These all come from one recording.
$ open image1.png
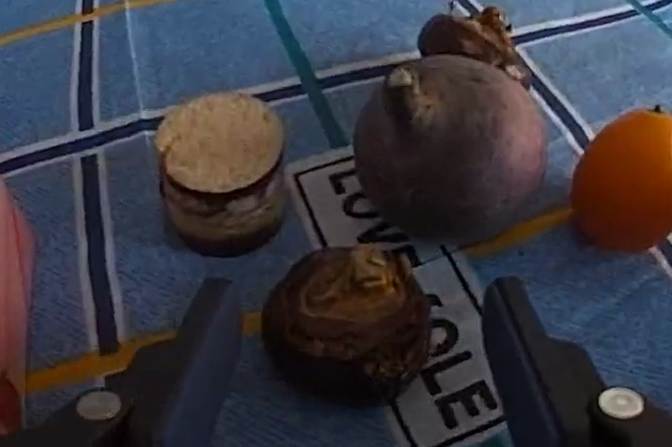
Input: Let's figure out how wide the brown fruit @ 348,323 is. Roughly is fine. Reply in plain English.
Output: My estimate is 37 mm.
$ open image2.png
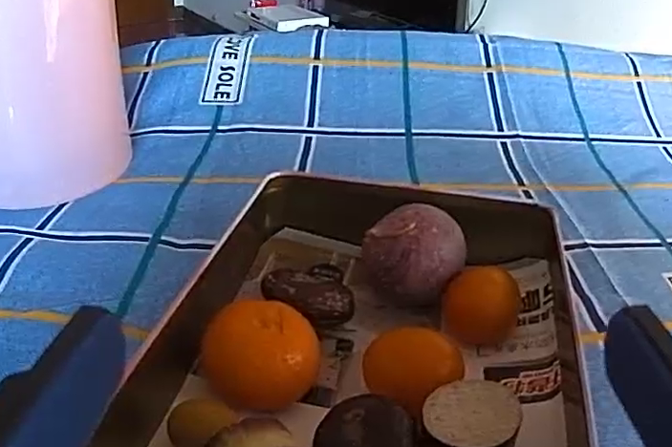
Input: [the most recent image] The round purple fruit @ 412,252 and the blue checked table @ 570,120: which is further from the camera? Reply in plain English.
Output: The blue checked table is further away.
